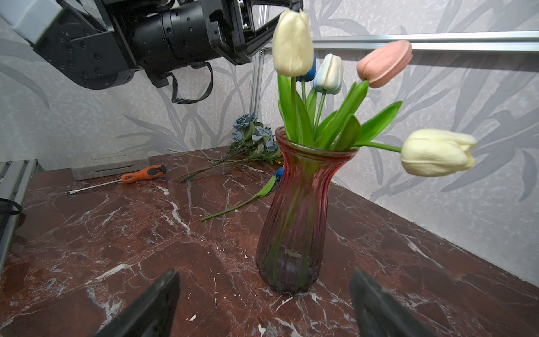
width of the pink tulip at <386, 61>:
3.1 cm
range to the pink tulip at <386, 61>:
18.0 cm
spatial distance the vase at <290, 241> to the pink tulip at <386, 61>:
21.3 cm
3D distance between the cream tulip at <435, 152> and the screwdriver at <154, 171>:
54.9 cm
